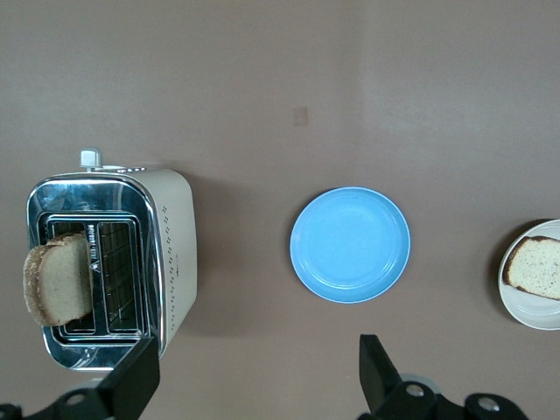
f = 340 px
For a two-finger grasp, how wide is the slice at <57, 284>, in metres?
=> ~0.070 m
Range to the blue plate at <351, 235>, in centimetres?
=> ~57.4 cm
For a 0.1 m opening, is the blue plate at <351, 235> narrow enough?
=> no
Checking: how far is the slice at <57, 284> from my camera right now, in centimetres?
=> ~37.4 cm
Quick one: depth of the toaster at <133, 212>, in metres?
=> ~0.386 m
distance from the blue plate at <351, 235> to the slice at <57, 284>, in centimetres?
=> ~42.0 cm
